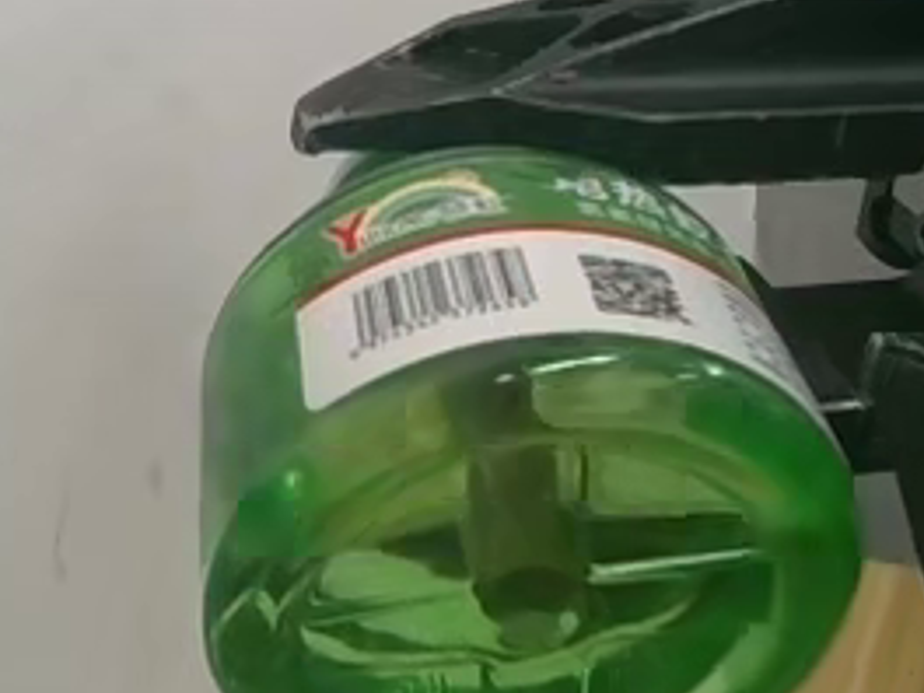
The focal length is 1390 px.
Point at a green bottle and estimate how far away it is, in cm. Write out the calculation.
Position in the image: (530, 537)
Endpoints: (204, 479), (848, 479)
Size in pixels = 848 − 204 = 644 px
Actual size ≈ 4.8 cm
Depth = focal length × actual size / size in pixels = 1390 × 4.8 / 644 = 10.4 cm
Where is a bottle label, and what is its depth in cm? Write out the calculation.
Position in the image: (477, 285)
Endpoints: (310, 299), (761, 308)
Size in pixels = √((761 − 310)² + (308 − 299)²) = 451 px
Actual size ≈ 3.5 cm
Depth = focal length × actual size / size in pixels = 1390 × 3.5 / 451 = 10.8 cm
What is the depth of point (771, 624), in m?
0.109
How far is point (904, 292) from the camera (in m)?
0.153
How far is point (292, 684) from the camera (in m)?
0.107
